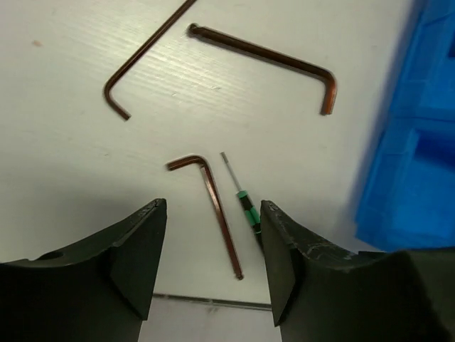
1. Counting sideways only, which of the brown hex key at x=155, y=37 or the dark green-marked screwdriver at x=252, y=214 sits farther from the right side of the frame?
The brown hex key.
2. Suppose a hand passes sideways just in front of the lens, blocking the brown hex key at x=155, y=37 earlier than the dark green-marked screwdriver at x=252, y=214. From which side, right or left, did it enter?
Left.
